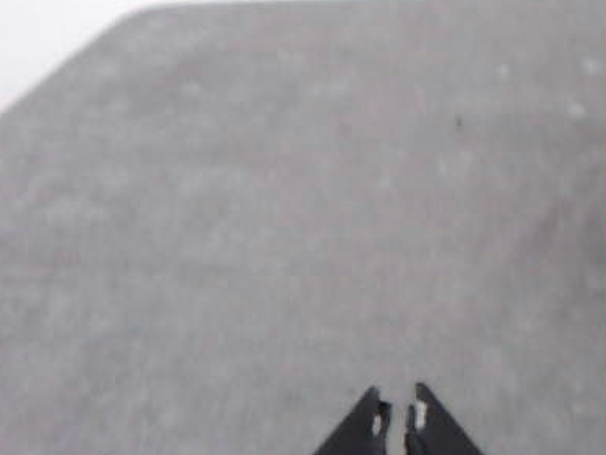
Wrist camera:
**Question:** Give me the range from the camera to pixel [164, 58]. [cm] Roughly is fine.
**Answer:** 64

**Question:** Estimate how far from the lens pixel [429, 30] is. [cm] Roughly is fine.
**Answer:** 61

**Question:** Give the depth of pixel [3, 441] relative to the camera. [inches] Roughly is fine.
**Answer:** 12

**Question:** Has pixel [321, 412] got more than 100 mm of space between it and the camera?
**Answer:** yes

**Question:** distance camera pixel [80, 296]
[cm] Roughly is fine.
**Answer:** 37

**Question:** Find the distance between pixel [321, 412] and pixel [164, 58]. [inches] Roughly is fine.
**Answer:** 17

